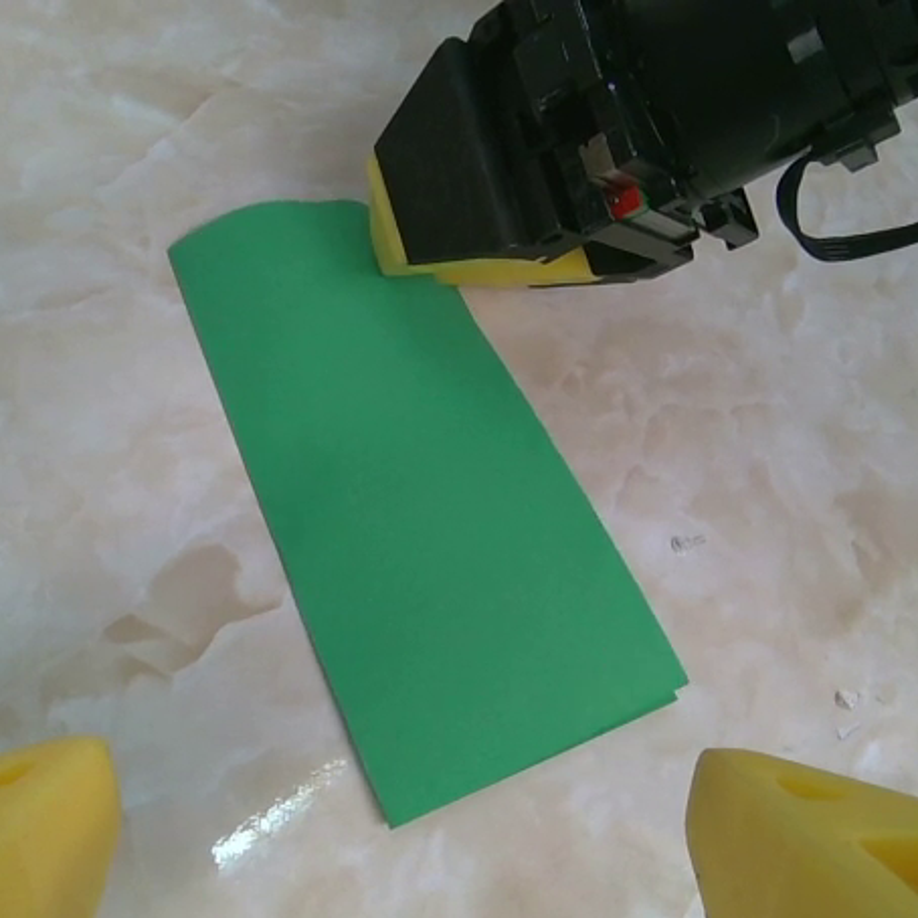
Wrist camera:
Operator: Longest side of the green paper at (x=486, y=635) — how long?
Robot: 0.202 metres
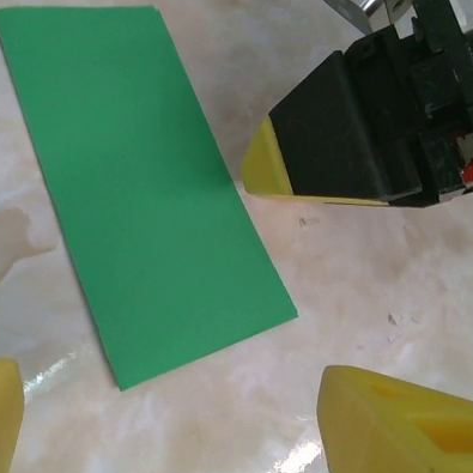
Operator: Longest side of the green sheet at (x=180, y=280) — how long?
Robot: 0.190 metres
